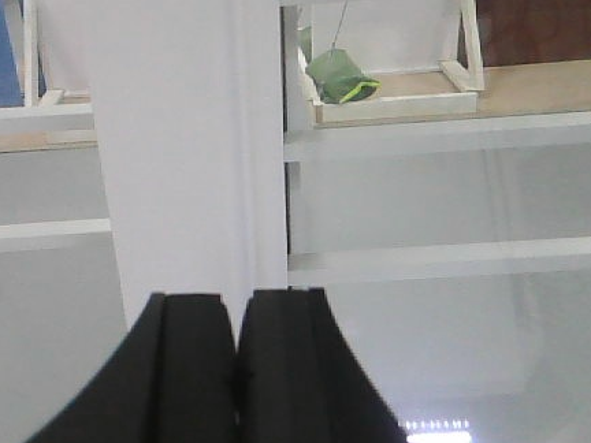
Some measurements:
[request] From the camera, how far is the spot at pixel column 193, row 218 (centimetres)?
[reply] 30.0 cm.
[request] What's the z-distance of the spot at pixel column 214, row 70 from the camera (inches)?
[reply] 10.4 in.
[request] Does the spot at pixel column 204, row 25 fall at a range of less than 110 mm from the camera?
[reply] No.
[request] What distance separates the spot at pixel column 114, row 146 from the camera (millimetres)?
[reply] 279 mm.
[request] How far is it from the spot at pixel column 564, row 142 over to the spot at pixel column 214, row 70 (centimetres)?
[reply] 17.4 cm.
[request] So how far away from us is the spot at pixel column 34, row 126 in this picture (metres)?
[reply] 0.326 m.
